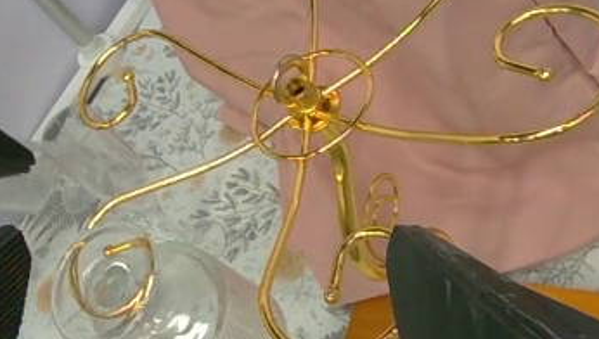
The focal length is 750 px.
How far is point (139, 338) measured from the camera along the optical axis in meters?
0.32

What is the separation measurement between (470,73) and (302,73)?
6.94 inches

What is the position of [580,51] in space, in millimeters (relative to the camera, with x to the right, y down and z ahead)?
(162, -70, 457)

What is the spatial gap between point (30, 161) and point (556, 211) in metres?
0.42

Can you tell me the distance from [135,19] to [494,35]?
0.64 meters

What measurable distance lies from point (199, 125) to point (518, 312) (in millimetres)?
742

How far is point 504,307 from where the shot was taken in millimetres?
103

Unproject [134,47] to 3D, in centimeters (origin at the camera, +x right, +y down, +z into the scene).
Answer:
(-21.8, -15.9, 95.5)

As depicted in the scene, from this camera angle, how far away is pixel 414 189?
61.5 cm

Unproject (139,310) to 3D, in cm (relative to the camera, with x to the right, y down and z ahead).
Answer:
(-6.7, 5.9, 30.7)

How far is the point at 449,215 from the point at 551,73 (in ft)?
0.55

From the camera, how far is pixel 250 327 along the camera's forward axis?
1.147ft

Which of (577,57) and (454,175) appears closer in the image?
(577,57)

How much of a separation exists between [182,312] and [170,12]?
0.47 metres

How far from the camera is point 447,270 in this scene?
119mm

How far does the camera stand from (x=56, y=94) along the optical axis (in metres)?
0.94

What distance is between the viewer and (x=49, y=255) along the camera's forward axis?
819mm

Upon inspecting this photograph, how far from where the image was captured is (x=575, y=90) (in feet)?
1.58

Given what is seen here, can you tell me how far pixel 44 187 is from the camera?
0.75 meters
